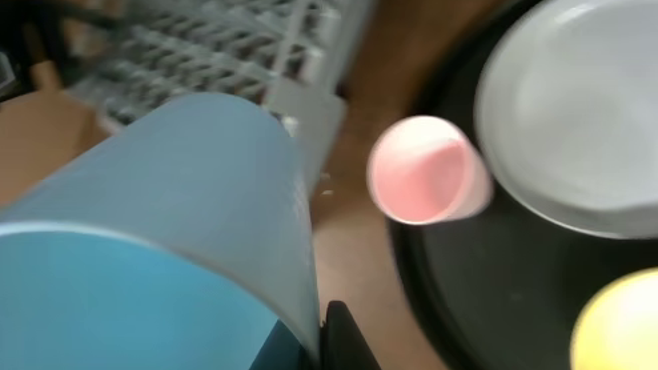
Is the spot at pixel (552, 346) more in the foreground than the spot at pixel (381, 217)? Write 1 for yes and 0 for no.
1
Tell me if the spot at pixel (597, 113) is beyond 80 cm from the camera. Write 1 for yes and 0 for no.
0
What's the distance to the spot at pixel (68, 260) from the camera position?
~10.2 cm
